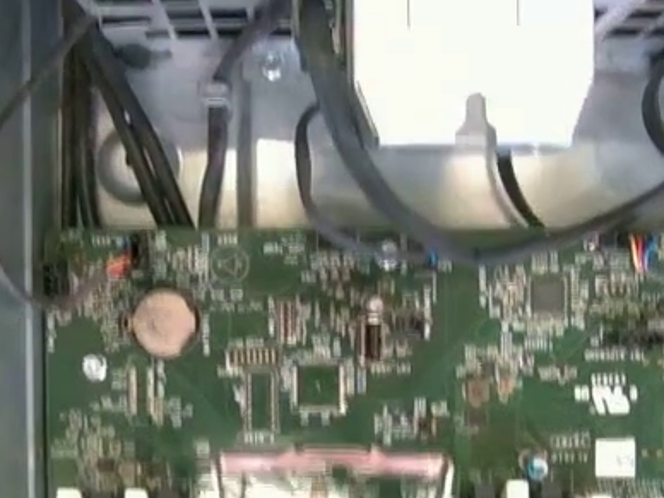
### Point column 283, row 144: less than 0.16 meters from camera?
no

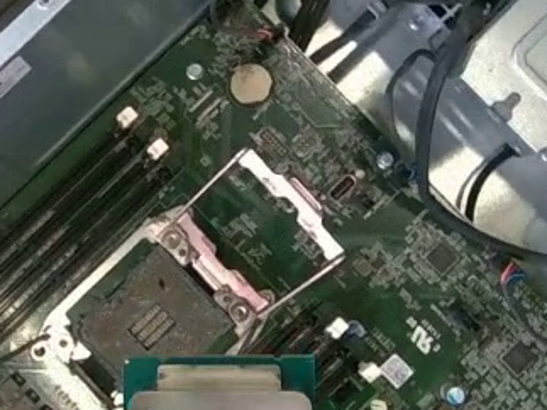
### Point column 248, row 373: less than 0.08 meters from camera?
no

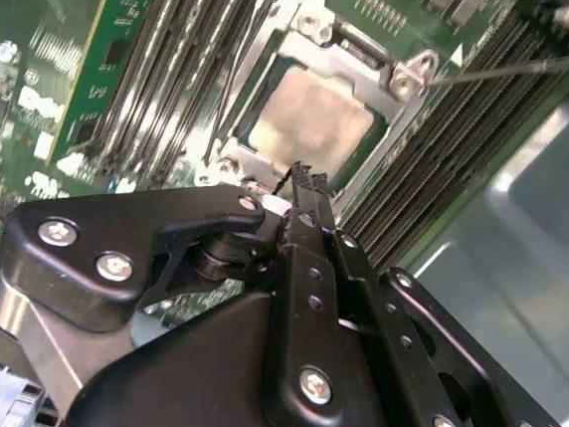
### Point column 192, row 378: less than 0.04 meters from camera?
no

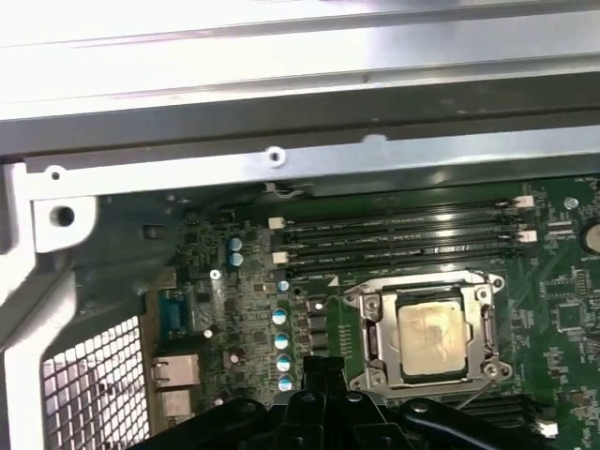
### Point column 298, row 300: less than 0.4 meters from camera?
yes

